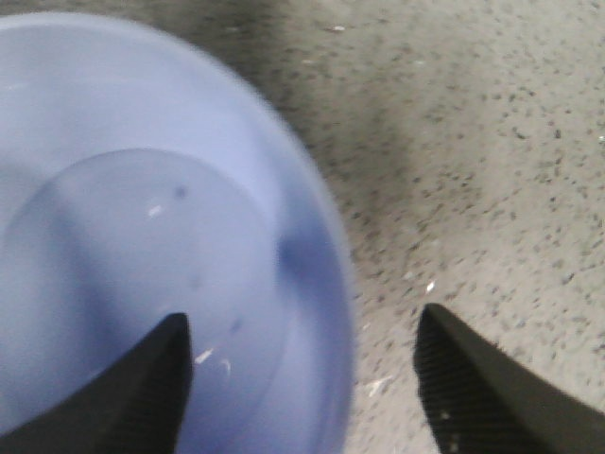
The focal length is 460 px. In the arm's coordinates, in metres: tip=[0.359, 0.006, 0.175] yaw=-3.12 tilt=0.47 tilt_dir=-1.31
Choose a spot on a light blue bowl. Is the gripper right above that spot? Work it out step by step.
Light blue bowl: pixel (161, 194)
Where the gripper would land: (312, 336)
Gap right in the picture ≈ -0.056 m
Gap up in the picture ≈ 0.046 m
Picture right, in the arm's axes = (cos(yaw), sin(yaw)) = (cos(-3.12), sin(-3.12)) = (-1.000, -0.022)
Picture up, in the arm's axes = (-sin(yaw), cos(yaw)) = (0.022, -1.000)
Move = gap right × picture right + gap up × picture up = -0.056 × (-1.000, -0.022) + 0.046 × (0.022, -1.000) = (0.057, -0.045) m
Target = tip + move = (0.359, 0.006) + (0.057, -0.045) = (0.416, -0.039) m
Distance to move = √(0.057² + (-0.045)²) = 0.073 m
Lined up (within 0.02 m)? 0.073 ≥ 0.02, so no
